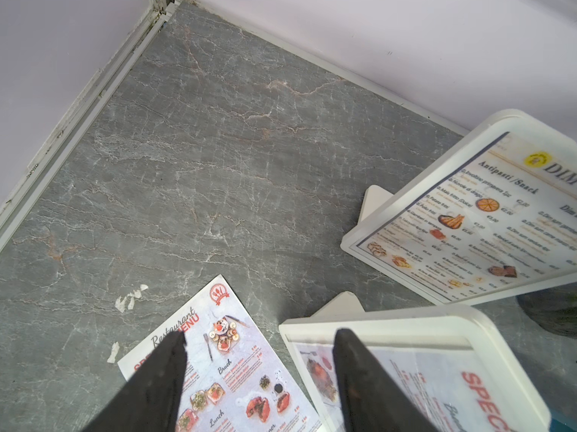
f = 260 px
Input: In the left-right direction, how far is the Special Menu holder at (500,225) from the fingers? (Unit: cm)
Output: right 22.2
Input: What's the remaining forward stroke to the Special Menu holder at (500,225)? (Unit: cm)
Output: 13.4
